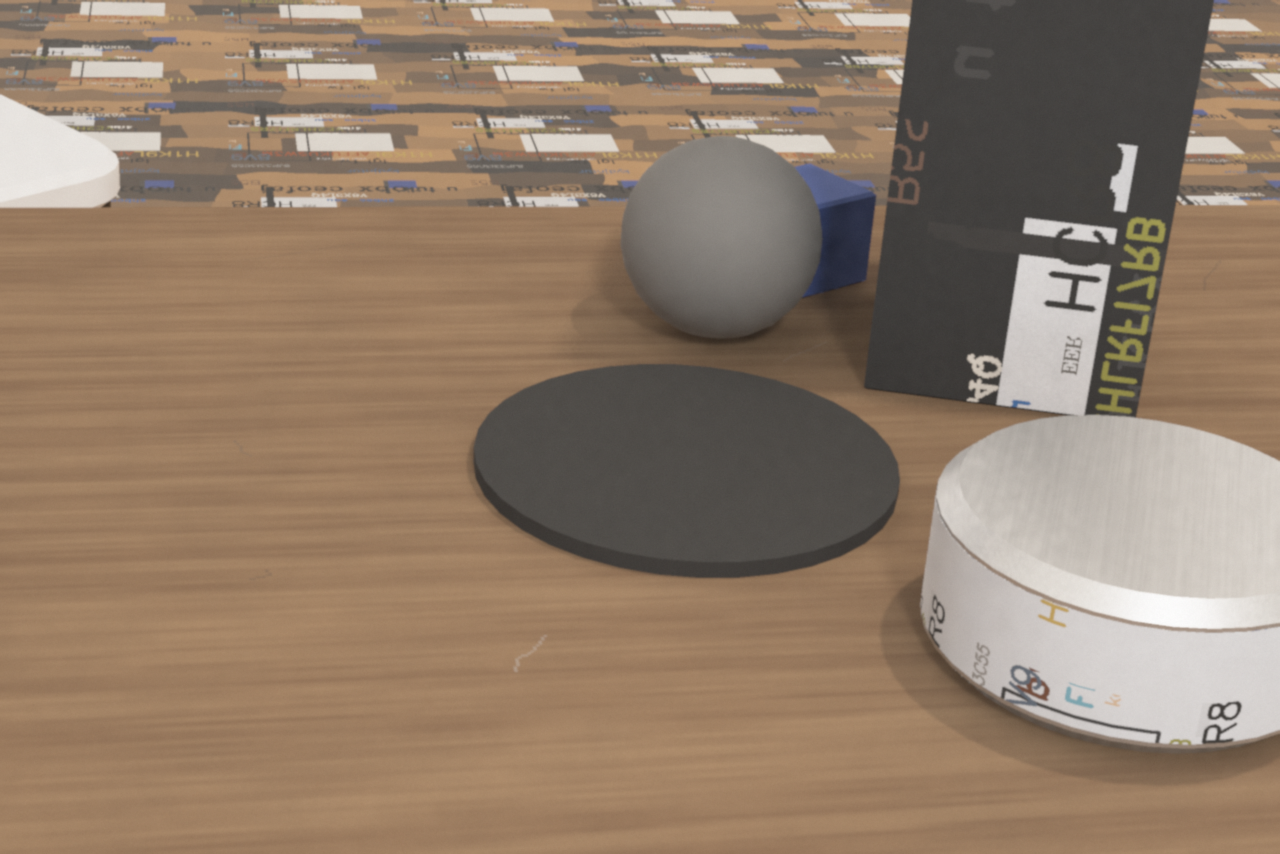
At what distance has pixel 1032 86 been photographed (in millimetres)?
525

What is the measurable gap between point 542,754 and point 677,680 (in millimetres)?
38

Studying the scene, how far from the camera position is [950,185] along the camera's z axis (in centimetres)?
53.9

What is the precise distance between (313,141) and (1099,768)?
2.447 metres

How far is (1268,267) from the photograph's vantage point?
663mm

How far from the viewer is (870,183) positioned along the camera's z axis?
2.780 m

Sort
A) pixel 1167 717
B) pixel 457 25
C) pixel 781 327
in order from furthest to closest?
pixel 457 25
pixel 781 327
pixel 1167 717

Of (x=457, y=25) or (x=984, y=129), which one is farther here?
(x=457, y=25)

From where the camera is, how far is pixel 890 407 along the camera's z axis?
0.559 m

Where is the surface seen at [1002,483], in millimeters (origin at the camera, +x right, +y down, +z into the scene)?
(74, 11, 449)

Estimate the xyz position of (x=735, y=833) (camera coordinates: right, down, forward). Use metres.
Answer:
(0.017, 0.073, 0.396)

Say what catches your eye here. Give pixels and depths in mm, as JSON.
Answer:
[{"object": "can", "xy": [1112, 581], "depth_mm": 416}]

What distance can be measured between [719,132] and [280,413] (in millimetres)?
2422

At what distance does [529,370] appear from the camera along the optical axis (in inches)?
22.20

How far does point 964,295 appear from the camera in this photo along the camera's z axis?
0.551 metres

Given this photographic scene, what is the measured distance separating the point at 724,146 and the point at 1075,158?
0.299 feet

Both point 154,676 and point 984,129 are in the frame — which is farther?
point 984,129

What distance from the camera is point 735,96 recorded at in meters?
3.058
